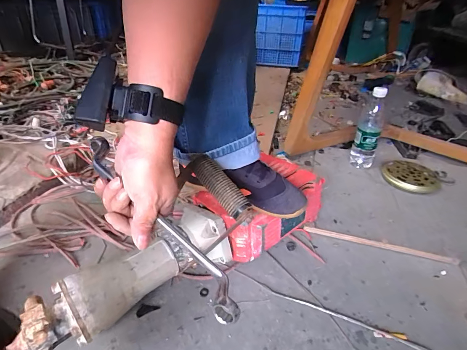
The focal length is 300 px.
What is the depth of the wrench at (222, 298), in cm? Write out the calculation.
Edge pixels: (91, 138), (238, 317)
Actual size across the line of sight ≈ 23.8 cm
Apparent size = √((238 − 91)² + (317 − 138)²) = 232 px
Depth = focal length × actual size ÷ apparent size = 300 × 23.8 ÷ 232 = 30.8 cm
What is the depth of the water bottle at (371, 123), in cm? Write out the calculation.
Edge pixels: (380, 86), (358, 168)
Actual size across the line of sight ≈ 23.9 cm
Apparent size = √((380 − 358)² + (168 − 86)²) = 85 px
Depth = focal length × actual size ÷ apparent size = 300 × 23.9 ÷ 85 = 84.4 cm
